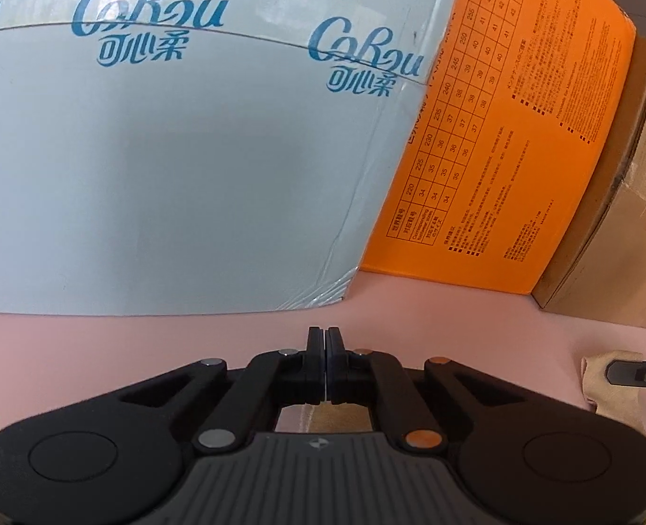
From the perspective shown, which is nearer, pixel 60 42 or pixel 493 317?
pixel 60 42

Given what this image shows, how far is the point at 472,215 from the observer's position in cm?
24.8

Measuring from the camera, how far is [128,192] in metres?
0.126

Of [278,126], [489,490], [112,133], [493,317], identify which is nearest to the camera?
[489,490]

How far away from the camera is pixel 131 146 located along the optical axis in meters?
0.116

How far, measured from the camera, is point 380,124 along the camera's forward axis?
0.502 feet

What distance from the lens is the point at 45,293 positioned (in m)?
0.134

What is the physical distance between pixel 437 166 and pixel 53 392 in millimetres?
258

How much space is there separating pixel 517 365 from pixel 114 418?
24.3 centimetres

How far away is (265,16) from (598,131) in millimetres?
270

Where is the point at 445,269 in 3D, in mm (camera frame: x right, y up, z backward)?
(98, -6, -271)

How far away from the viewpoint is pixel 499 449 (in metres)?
0.053

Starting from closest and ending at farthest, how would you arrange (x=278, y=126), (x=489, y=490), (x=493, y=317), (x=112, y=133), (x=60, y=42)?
(x=489, y=490) → (x=60, y=42) → (x=112, y=133) → (x=278, y=126) → (x=493, y=317)

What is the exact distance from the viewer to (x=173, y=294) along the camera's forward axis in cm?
16.7

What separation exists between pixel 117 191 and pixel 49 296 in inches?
2.84

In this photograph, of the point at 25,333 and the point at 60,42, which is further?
the point at 25,333

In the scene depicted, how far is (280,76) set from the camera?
0.122 meters

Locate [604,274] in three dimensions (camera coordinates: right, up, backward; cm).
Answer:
(26.6, -1.4, -25.4)

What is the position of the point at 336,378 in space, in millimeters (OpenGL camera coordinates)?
(4, -34, -100)

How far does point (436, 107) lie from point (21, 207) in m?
0.236

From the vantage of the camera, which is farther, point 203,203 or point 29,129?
point 203,203

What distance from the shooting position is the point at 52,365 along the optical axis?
0.123 meters

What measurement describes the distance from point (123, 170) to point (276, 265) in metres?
0.090
